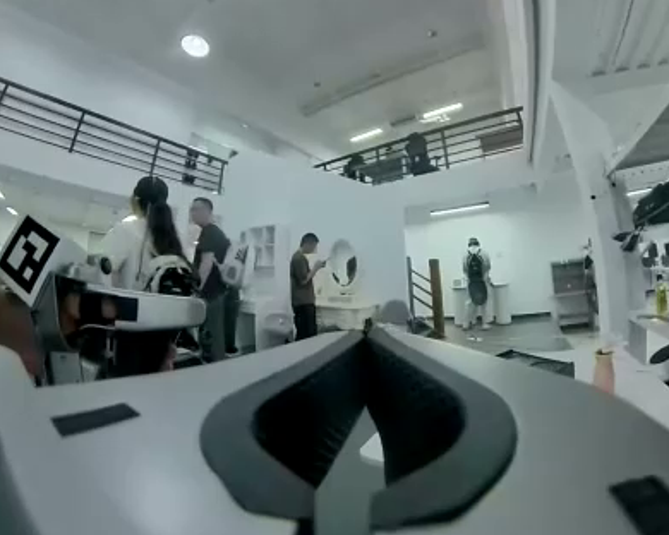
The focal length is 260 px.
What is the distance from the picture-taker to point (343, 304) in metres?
3.15

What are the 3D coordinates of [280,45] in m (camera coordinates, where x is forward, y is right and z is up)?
(4.292, -1.335, 4.639)

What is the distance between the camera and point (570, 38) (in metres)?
0.77

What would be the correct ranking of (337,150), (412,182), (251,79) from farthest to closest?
(337,150) → (251,79) → (412,182)

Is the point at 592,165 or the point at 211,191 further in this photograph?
the point at 211,191

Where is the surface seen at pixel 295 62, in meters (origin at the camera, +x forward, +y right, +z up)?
(4.810, -1.042, 4.614)

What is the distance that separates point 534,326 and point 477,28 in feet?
20.18

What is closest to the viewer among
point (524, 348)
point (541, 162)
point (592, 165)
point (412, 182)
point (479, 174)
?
point (592, 165)

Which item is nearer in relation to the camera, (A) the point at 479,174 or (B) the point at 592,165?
(B) the point at 592,165

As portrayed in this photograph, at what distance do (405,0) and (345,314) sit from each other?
17.999 ft

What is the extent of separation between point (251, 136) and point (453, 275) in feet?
21.90

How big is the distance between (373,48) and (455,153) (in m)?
3.10

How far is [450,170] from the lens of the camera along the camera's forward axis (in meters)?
4.08

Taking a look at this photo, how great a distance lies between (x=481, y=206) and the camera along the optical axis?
15.954 ft

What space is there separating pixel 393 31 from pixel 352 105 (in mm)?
2659

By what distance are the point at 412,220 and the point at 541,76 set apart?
4.50m

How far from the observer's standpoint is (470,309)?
482.6cm

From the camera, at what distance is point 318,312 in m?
3.26

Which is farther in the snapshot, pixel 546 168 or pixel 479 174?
pixel 479 174

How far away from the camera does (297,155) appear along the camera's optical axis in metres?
8.11

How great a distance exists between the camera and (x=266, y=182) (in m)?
4.60

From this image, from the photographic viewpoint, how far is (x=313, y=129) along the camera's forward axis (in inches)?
299.46

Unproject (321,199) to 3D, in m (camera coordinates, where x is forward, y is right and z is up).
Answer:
(3.745, -0.203, 0.988)
